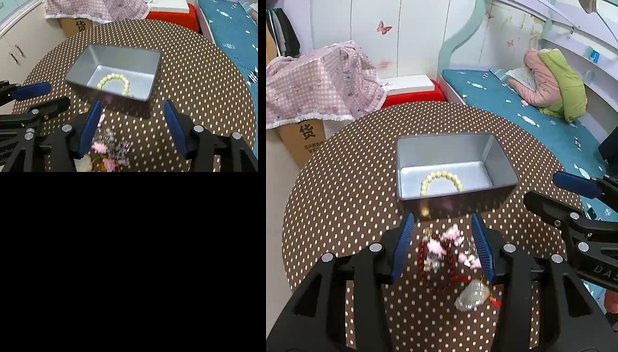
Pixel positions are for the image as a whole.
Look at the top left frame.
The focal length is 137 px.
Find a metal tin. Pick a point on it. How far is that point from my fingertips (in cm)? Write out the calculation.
Where the fingertips would meet: at (133, 105), depth ≈ 12.9 cm
Metal tin: at (155, 78), depth ≈ 19.0 cm
Ahead = object depth - fingertip depth = 19.0 - 12.9 = 6.1 cm
Right of the fingertips ≈ 3.2 cm
Down from the fingertips ≈ -2.0 cm
Distance = sqrt(ahead^2 + right^2 + down^2) = sqrt(6.1^2 + 3.2^2 + (-2.0)^2) = 7.2 cm
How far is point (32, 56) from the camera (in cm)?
82.9
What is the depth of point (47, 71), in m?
0.328
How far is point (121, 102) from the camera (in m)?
0.189
